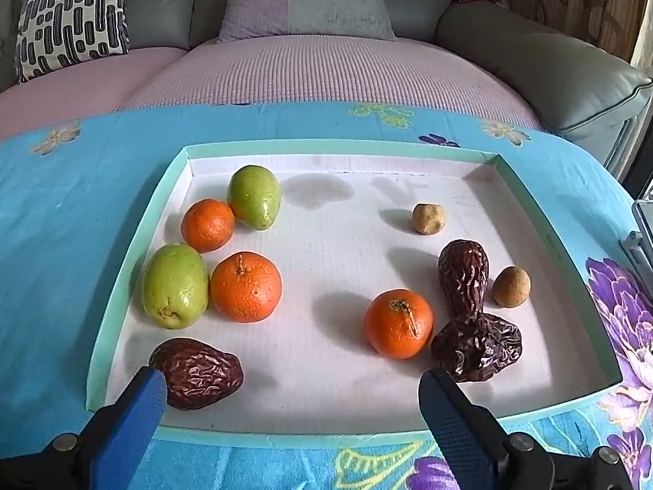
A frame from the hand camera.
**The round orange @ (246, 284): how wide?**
about 1.5 in

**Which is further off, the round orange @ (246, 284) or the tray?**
the tray

